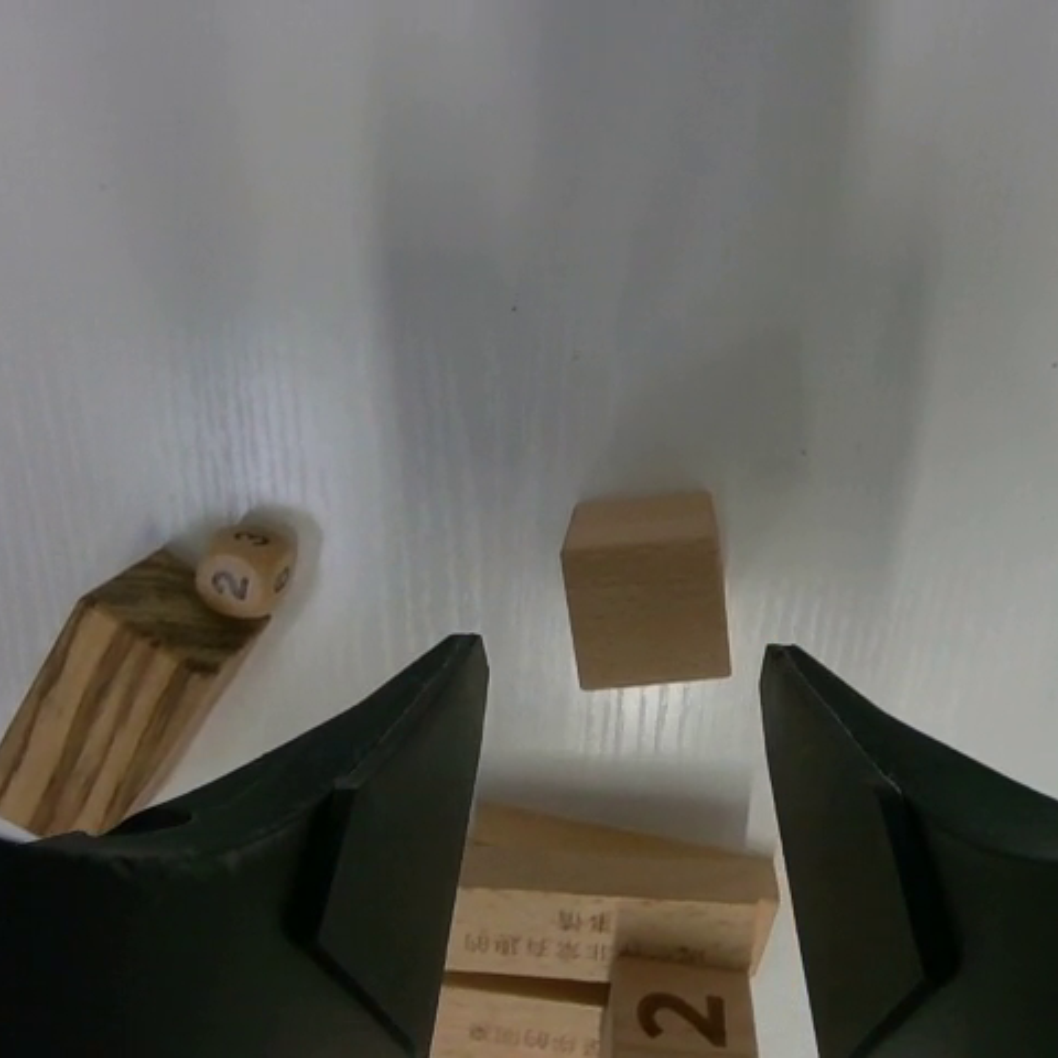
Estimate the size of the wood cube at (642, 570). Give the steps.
Real size ≈ 3.8 cm
Edges: (636, 499), (653, 681)
Size in the image = √((653 − 636)² + (681 − 499)²) = 183 px
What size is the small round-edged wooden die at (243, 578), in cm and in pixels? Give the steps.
Real size ≈ 2.0 cm
Edges: (238, 615), (251, 523)
Size in the image = √((251 − 238)² + (615 − 523)²) = 93 px
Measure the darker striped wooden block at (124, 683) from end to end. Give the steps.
Real size ≈ 6.4 cm
Edges: (27, 830), (193, 581)
Size in the image = √((193 − 27)² + (830 − 581)²) = 299 px
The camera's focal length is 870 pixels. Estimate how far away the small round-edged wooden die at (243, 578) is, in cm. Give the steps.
Distance from the camera = focal length × real size ÷ size in the image = 870 × 2.0 ÷ 93 = 18.7 cm
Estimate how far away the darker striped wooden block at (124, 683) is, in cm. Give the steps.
Distance from the camera = focal length × real size ÷ size in the image = 870 × 6.4 ÷ 299 = 18.6 cm
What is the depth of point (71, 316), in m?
0.18
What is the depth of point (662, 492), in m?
0.18
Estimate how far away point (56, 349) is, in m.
0.18
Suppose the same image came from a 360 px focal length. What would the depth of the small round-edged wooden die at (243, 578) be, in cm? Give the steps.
Distance from the camera = focal length × real size ÷ size in the image = 360 × 2.0 ÷ 93 = 7.7 cm
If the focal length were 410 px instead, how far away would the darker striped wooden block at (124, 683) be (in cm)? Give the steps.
Distance from the camera = focal length × real size ÷ size in the image = 410 × 6.4 ÷ 299 = 8.8 cm
